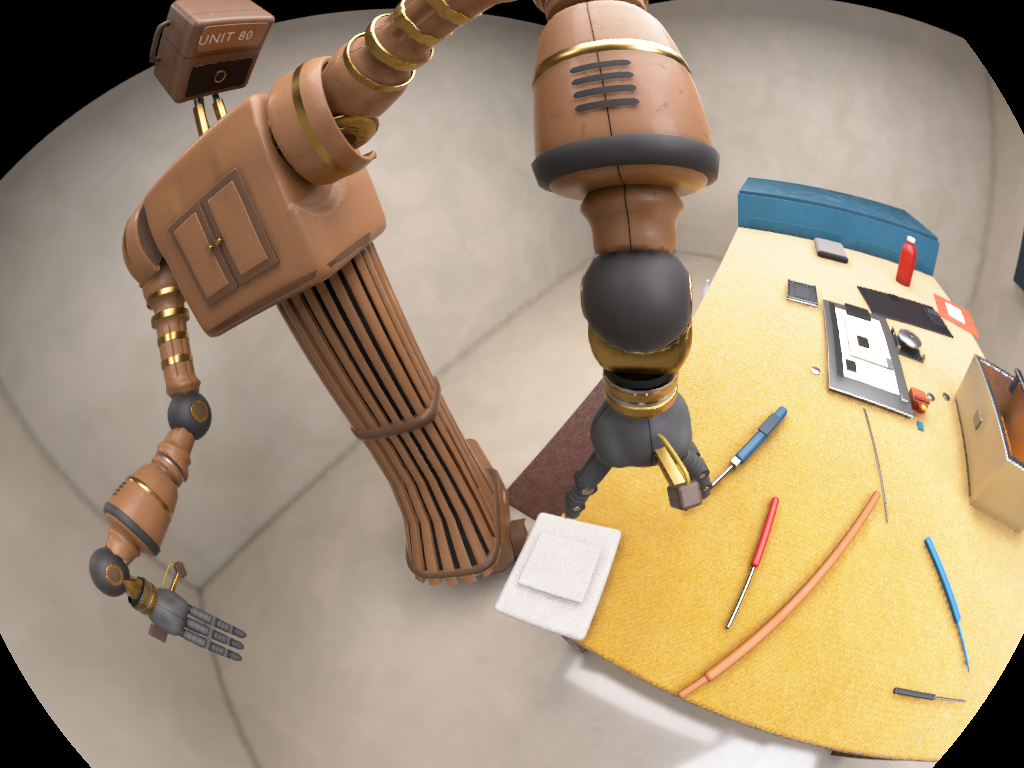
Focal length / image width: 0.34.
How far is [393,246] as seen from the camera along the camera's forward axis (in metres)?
1.83

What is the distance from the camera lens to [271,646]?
0.98 metres

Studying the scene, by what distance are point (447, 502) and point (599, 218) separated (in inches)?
37.91

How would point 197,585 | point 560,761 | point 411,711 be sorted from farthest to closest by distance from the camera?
point 197,585 > point 411,711 > point 560,761

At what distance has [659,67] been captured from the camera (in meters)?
0.11

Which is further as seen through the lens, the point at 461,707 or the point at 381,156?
the point at 381,156

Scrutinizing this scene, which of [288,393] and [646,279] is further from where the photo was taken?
[288,393]

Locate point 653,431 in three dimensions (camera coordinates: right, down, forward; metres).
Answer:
(0.109, 0.036, 0.247)

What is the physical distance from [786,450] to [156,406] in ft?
7.50

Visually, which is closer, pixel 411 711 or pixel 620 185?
pixel 620 185

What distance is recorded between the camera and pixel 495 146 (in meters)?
2.11

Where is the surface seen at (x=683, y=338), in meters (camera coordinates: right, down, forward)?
(0.116, -0.031, 0.210)

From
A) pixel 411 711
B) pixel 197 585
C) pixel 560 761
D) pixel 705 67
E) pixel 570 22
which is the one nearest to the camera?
pixel 570 22

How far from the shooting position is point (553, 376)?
2.02 m

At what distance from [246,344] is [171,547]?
1.31 m

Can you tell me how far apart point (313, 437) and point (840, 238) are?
119.56 inches

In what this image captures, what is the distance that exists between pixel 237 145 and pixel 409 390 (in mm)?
633

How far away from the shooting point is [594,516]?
516 millimetres

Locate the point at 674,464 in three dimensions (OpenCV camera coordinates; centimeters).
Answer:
(12.3, 6.1, 23.5)

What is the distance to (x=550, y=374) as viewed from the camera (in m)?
2.04

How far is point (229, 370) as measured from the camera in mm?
1306

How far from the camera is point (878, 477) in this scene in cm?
35.1

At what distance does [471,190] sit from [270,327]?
1.56 m
